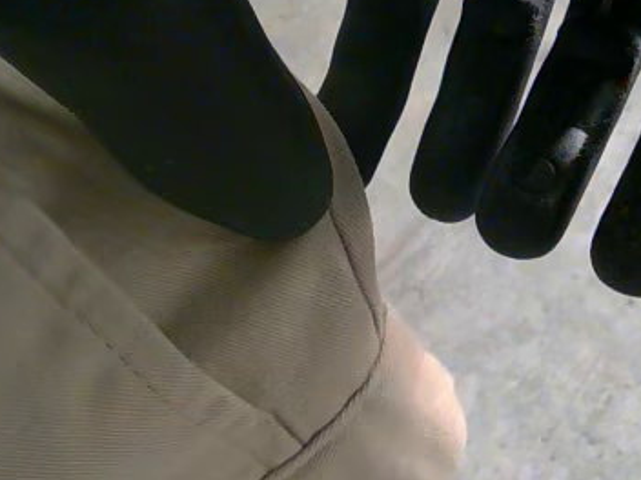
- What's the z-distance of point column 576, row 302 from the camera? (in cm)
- I'd estimate 77.6 centimetres.
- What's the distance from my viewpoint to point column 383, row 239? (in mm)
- About 843 millimetres.
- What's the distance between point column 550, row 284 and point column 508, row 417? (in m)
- Roughly 0.160 metres in a straight line.
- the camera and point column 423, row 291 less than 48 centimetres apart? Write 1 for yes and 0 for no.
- 0
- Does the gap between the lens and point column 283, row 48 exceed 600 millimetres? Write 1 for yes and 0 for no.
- 1
